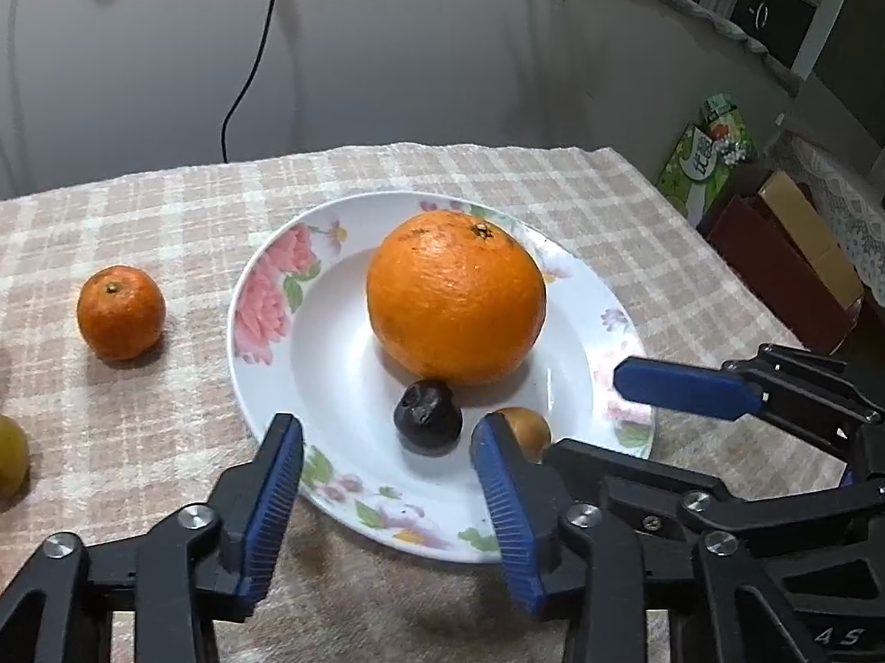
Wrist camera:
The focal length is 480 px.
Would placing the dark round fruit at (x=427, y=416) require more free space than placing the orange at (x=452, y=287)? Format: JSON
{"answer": "no"}
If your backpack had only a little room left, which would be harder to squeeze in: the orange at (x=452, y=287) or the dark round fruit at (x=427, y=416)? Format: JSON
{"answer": "the orange"}
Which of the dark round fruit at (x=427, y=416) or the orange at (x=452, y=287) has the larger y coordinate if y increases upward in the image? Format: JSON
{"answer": "the orange"}
